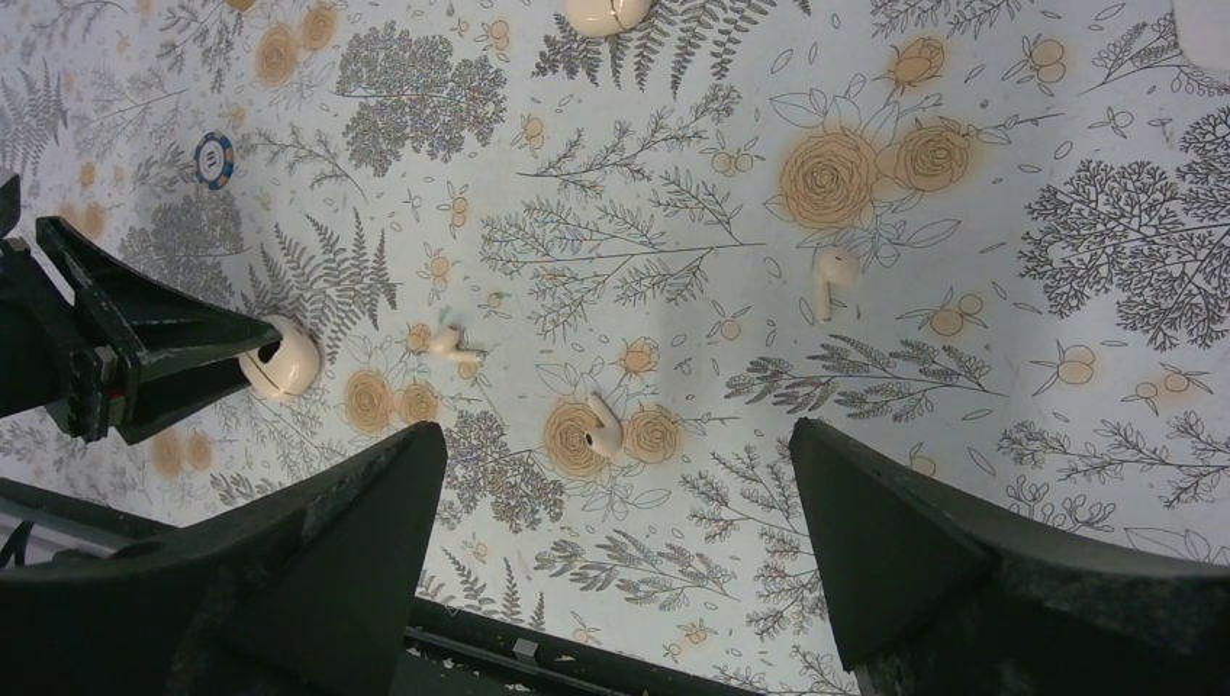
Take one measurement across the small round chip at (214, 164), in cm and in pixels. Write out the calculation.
True size ≈ 3.9 cm
Opposite edges: (214, 132), (214, 189)
Apparent size = 189 - 132 = 57 px
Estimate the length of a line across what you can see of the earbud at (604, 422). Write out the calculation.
True size ≈ 2.5 cm
Opposite edges: (602, 455), (606, 405)
Apparent size = √((606 - 602)² + (455 - 405)²) = 50 px
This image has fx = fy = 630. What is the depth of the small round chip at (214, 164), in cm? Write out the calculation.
Distance = focal length × true size / apparent size = 630 × 3.9 / 57 = 43.1 cm
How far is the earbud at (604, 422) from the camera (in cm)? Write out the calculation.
Distance = focal length × true size / apparent size = 630 × 2.5 / 50 = 31.5 cm
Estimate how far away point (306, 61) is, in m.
0.398
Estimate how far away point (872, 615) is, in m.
0.103
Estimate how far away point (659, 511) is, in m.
0.307
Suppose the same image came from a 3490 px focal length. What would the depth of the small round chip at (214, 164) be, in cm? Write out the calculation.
Distance = focal length × true size / apparent size = 3490 × 3.9 / 57 = 238.8 cm
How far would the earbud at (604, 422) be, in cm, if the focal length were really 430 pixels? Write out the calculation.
Distance = focal length × true size / apparent size = 430 × 2.5 / 50 = 21.5 cm
